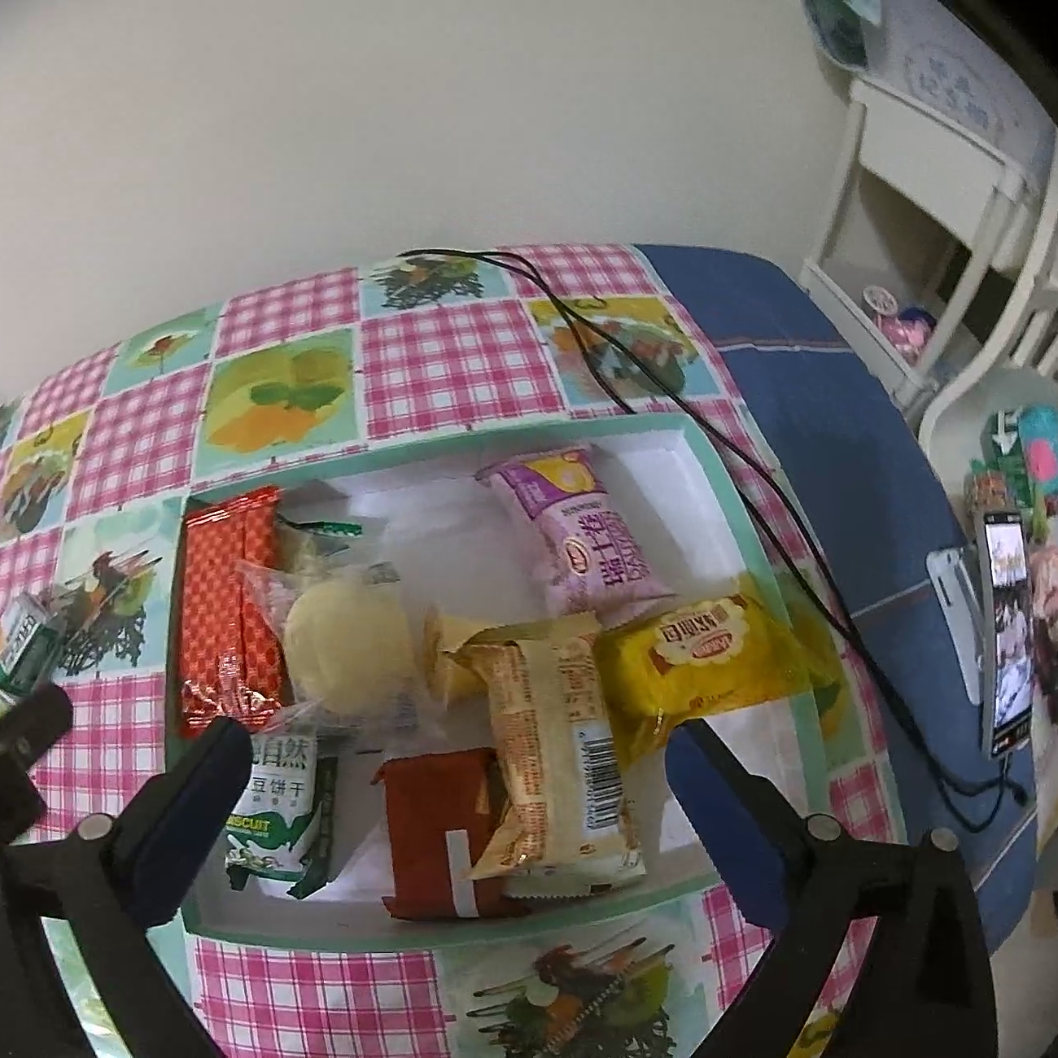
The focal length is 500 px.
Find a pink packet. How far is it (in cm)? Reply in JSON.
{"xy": [588, 560], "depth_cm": 20.3}
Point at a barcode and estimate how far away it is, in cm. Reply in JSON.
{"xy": [601, 773], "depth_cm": 15.2}
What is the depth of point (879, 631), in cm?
21.4
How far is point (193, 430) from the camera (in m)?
0.31
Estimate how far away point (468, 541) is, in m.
0.25
